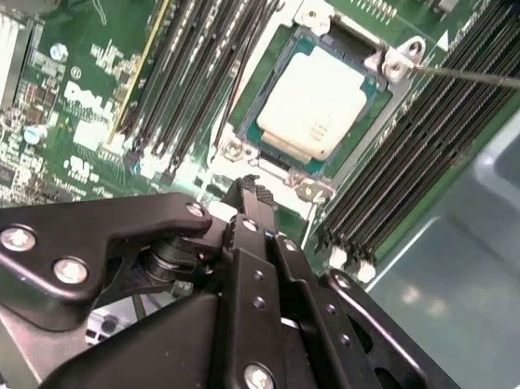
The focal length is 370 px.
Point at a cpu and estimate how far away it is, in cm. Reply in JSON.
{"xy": [311, 103], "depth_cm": 18.0}
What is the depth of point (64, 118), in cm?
19.3
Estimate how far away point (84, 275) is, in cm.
7.1
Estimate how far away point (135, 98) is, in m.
0.186
